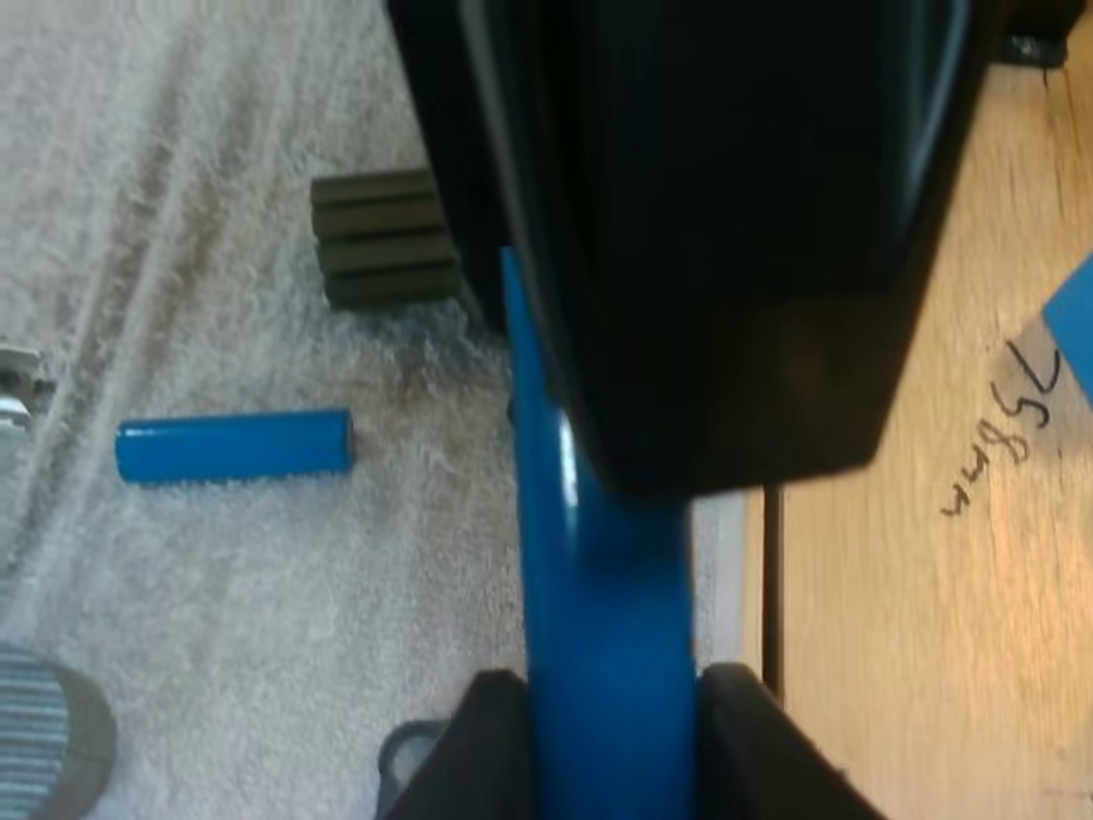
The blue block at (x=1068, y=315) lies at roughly 32.6 cm from the camera.
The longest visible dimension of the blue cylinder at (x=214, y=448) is 6.6 cm.
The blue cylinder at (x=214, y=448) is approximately 1.8 cm in width.
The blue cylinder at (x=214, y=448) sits 29.8 cm from the camera.
